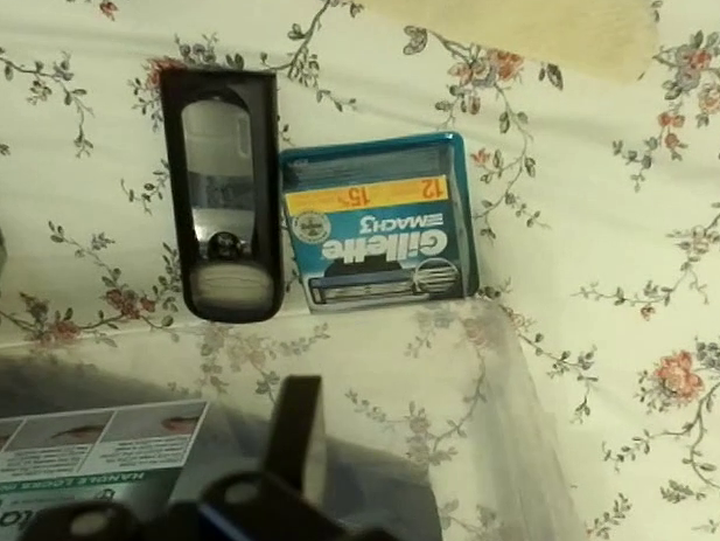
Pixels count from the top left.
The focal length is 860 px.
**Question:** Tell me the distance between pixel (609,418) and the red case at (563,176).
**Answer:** not found

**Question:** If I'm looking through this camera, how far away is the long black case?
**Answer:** 48.1 cm

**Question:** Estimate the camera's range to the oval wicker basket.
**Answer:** not in the image

